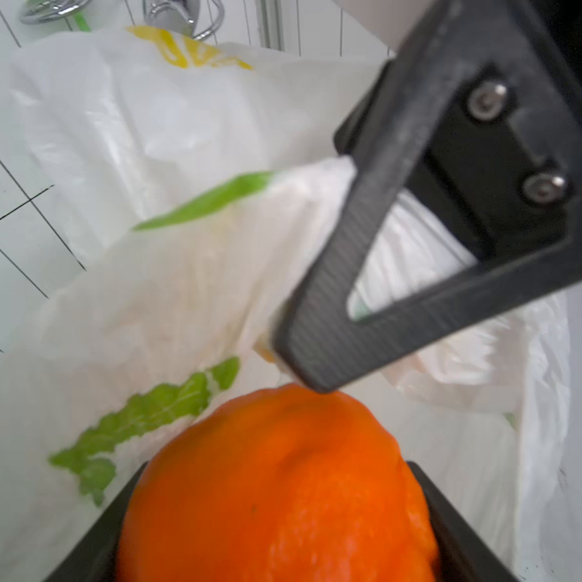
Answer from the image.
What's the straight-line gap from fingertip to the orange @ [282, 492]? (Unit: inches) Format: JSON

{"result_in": 1.5}

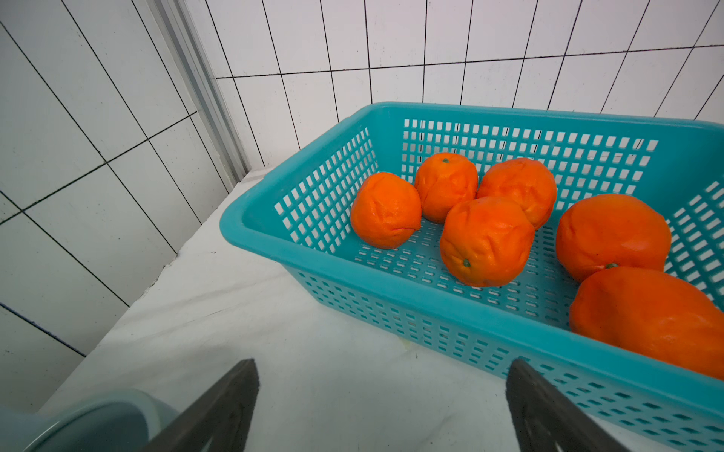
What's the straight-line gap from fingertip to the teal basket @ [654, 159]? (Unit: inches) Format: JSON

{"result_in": 11.9}

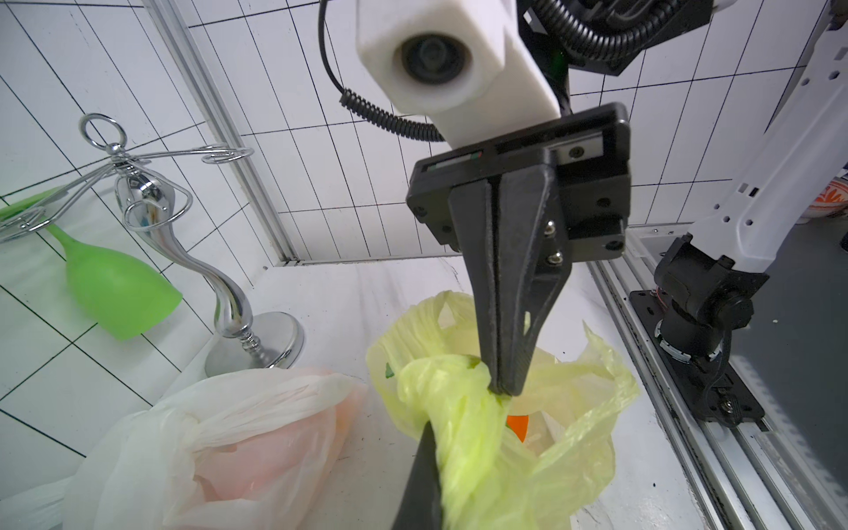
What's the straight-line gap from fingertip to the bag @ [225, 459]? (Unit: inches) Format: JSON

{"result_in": 12.0}

